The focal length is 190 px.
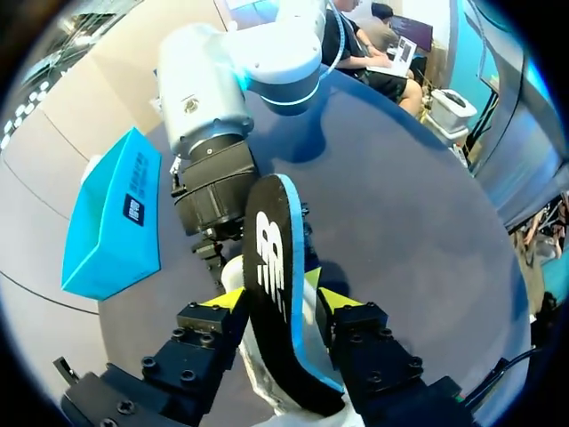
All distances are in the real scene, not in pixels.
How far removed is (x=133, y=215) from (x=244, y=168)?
0.912 feet

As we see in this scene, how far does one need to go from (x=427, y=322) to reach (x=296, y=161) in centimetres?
33.8

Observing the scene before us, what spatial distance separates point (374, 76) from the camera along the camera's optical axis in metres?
0.762

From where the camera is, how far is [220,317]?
0.076 meters

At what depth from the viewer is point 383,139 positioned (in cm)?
31.3

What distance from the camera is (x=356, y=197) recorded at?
0.274 metres

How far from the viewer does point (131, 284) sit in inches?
11.26

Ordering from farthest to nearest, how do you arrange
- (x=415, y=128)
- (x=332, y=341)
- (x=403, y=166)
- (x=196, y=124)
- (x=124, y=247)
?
1. (x=415, y=128)
2. (x=403, y=166)
3. (x=124, y=247)
4. (x=196, y=124)
5. (x=332, y=341)

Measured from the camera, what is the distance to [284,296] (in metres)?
0.080

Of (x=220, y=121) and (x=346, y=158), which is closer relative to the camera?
(x=220, y=121)

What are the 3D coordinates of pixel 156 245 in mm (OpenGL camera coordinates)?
(-252, -55, -313)

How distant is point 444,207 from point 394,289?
0.169 meters

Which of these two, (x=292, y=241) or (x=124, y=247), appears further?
(x=124, y=247)

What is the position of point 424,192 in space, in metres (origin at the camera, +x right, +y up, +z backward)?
(0.237, 0.042, -0.249)

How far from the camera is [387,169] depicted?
283 mm

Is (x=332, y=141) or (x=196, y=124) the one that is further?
(x=332, y=141)

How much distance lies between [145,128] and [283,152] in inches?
87.19

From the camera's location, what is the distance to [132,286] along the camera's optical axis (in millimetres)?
288

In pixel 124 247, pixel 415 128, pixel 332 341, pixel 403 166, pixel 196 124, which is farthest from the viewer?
pixel 415 128

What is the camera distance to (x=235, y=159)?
0.153 metres

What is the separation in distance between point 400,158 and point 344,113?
171 millimetres

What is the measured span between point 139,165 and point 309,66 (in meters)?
0.411

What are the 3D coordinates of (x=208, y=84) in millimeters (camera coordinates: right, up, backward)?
(-72, 129, -138)
